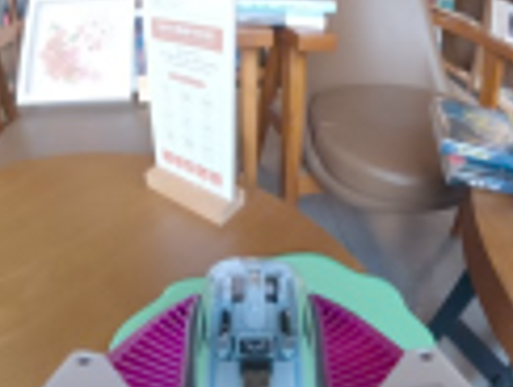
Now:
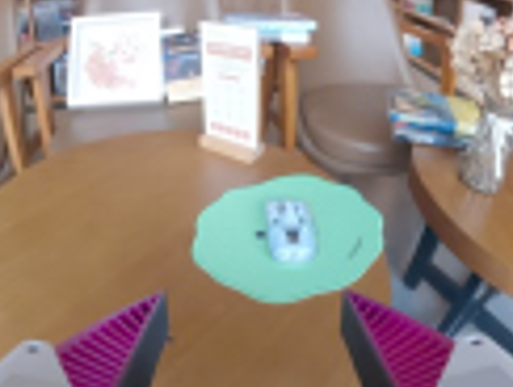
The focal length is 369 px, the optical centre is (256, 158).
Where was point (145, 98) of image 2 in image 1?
[110, 96]
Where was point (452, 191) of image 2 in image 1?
out of view
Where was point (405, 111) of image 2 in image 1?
[463, 140]
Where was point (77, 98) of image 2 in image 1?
[29, 94]
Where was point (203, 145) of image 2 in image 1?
[153, 185]
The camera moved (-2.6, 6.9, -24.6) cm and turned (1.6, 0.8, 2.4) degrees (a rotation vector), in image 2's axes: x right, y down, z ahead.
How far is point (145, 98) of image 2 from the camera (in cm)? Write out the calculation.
Same point in image 1: (110, 96)
Lens distortion: too large to triangulate
Depth ≈ 104.6 cm
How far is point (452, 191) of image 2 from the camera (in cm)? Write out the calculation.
Same point in image 1: out of view, so can't triangulate
Depth ≈ 54.4 cm
